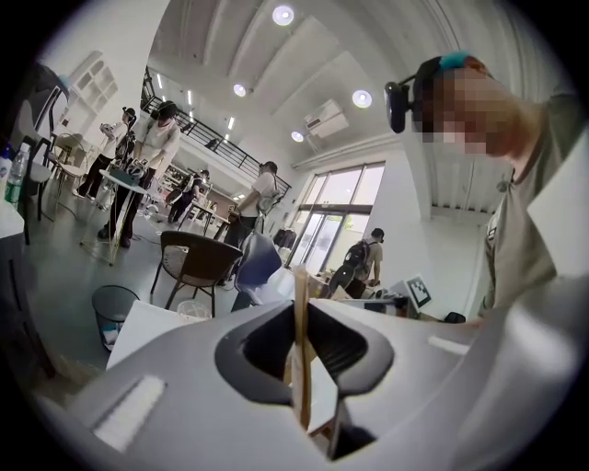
The segment joining point <282, 246> and the card seen at <300, 304> has a length of 485 cm.
In the real scene, point <291, 155> and point <322, 106> are separated by 271 cm, point to point.
Ranking the card seen at <300, 304> and point <259, 188> by depth, the farther comes out as point <259, 188>.
In this image, the depth of point <291, 155> is roughly 583 cm.
Comparing point <417, 284> with point <282, 246>, the nearer to the camera is point <417, 284>.
Depth-wise, of point <217, 166> and point <322, 106>, the nearer is point <322, 106>.
